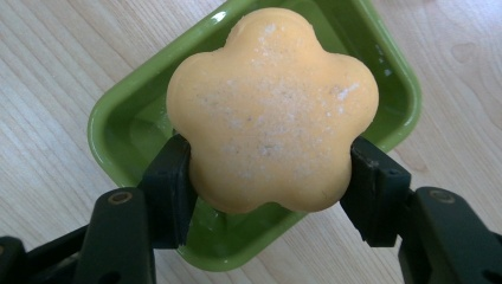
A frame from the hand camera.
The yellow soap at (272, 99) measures 59 mm across.
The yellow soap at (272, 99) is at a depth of 69 mm.
